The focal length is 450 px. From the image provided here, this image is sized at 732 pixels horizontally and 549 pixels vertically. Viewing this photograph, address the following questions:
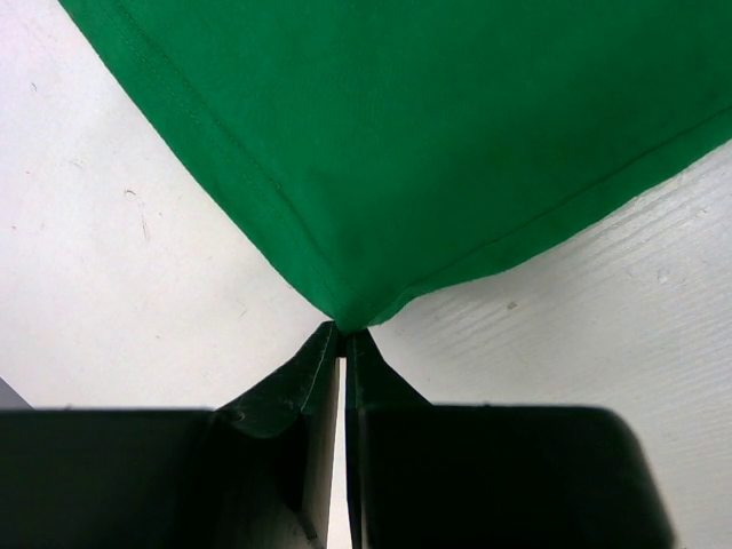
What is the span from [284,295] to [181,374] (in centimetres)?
8.4

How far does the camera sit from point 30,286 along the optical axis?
233 millimetres

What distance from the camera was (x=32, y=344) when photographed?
25.5 centimetres

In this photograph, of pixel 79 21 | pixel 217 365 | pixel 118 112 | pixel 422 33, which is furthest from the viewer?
pixel 217 365

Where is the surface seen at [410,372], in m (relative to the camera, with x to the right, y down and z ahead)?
(0.020, 0.037, 0.181)

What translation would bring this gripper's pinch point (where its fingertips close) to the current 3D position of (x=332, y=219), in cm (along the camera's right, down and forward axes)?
(-0.4, -3.8, 0.4)

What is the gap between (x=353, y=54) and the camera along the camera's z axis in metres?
0.128

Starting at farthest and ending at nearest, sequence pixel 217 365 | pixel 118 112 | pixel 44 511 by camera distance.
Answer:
pixel 217 365 > pixel 118 112 > pixel 44 511

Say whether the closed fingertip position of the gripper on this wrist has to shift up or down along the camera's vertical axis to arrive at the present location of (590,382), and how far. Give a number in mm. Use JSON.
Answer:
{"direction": "down", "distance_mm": 19}

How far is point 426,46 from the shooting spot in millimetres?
122

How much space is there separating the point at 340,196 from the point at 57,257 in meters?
0.158

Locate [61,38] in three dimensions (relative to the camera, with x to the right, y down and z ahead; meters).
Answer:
(-0.111, -0.090, 0.163)

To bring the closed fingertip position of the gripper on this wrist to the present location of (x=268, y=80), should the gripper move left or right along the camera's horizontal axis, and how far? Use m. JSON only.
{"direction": "left", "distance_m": 0.024}

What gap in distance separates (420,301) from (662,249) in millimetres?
78

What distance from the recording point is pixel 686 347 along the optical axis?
0.143 m

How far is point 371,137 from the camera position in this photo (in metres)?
0.138

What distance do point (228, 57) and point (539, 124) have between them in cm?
9.7

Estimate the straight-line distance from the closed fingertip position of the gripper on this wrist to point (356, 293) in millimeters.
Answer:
16

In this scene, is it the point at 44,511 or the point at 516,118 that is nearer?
the point at 44,511

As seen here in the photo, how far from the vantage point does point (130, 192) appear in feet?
0.606

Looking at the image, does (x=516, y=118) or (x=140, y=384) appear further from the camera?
(x=140, y=384)

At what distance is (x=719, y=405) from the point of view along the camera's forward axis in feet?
0.485

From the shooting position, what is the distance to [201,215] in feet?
0.586

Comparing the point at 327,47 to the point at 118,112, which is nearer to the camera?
the point at 327,47

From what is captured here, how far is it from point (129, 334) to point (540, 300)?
0.193 metres

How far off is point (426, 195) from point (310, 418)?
0.089 meters

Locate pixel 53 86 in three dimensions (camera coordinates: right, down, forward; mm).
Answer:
(-121, -77, 173)
